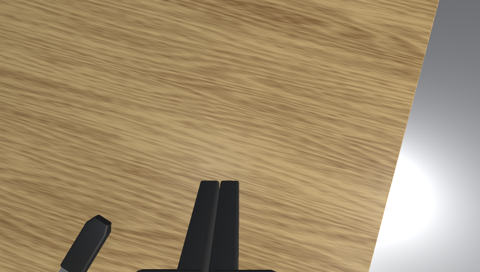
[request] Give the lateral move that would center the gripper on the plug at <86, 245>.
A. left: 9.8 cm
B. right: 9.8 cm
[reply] A
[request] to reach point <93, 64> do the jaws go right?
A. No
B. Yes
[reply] A
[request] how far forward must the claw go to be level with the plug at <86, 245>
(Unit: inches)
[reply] 0.3 in
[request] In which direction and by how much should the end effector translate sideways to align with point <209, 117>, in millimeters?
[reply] left: 13 mm
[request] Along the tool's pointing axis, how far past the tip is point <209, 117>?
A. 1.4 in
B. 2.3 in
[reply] B
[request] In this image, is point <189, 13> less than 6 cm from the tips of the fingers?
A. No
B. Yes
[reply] A
